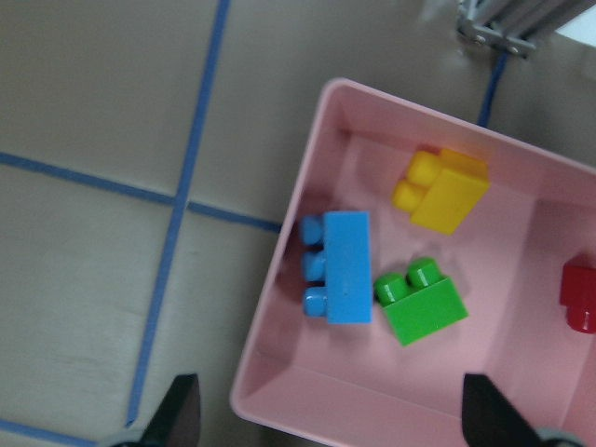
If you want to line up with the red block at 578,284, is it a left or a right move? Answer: I'm going with right.
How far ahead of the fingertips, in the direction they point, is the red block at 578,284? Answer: 24.0 cm.
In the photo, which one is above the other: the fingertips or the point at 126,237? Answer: In the photo, the point at 126,237 is above the fingertips.
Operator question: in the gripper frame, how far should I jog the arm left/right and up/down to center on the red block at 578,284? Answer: The gripper should go 24.8 cm right and 2.4 cm down.
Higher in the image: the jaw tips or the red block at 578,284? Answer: The red block at 578,284 is higher in the image.
